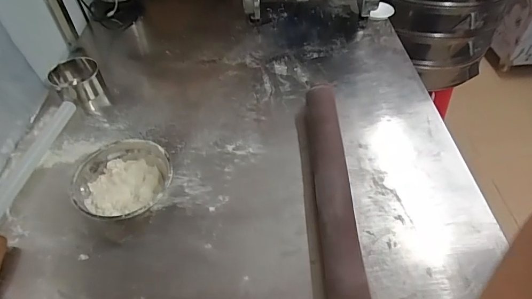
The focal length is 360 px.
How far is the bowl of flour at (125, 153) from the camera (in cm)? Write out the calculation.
Opposite edges: (71, 180), (172, 180)
Physical size ≈ 15.8 cm
Size in pixels = 172 - 71 = 101 px
Depth = focal length * physical size / size in pixels = 360 * 15.8 / 101 = 56.3 cm
